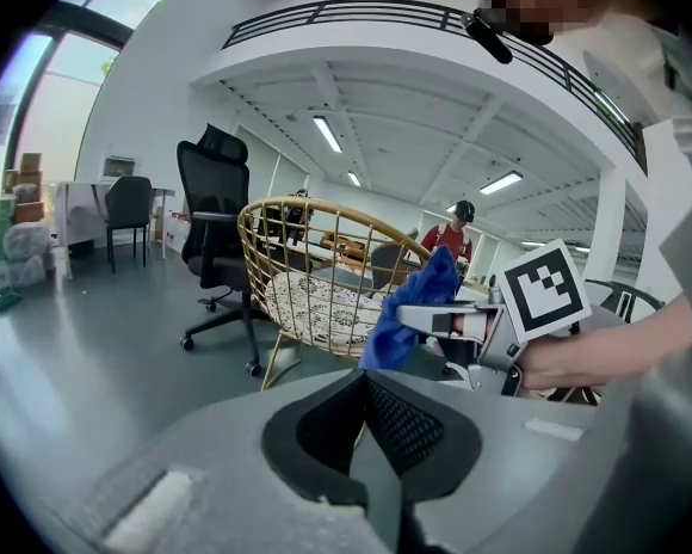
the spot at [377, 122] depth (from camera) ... 235 centimeters
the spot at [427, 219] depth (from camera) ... 491 centimeters
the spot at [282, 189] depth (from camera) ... 455 centimeters
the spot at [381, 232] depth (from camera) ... 21 centimeters
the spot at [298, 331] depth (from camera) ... 39 centimeters
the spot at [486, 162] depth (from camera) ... 222 centimeters
